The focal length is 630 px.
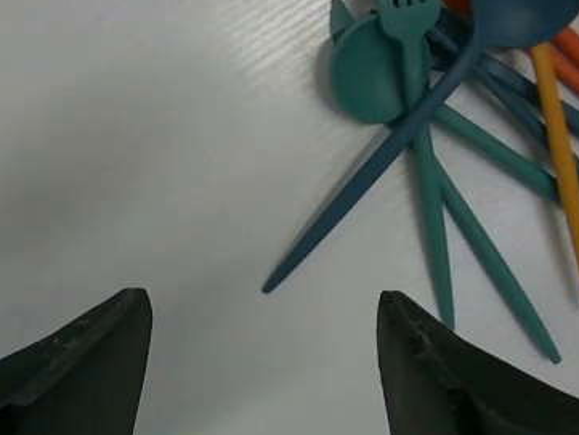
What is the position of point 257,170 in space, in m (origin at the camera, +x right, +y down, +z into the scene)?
(-0.013, -0.019, 0.255)

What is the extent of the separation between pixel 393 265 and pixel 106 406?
0.572 ft

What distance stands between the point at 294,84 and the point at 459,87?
6.8 cm

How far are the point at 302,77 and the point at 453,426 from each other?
188 mm

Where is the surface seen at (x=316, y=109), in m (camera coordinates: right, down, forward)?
(0.011, -0.043, 0.253)

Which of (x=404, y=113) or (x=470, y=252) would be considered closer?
(x=404, y=113)

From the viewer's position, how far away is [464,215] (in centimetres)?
26.7

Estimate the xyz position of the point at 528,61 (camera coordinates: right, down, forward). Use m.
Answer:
(0.099, -0.064, 0.260)

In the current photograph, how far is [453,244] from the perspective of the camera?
10.75 inches

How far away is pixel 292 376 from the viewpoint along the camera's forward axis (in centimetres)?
27.5

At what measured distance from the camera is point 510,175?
0.269 m

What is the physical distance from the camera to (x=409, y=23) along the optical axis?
0.229m

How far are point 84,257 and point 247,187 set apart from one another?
7.2cm

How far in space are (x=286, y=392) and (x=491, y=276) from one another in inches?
4.12

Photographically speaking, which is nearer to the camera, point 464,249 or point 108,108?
point 108,108

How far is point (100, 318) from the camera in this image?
0.402 feet

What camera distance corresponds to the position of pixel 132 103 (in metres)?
0.243

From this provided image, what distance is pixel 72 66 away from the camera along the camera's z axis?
23.8 cm

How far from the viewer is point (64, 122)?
24.1cm

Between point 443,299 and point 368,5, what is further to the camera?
point 443,299

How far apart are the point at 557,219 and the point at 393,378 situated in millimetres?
183
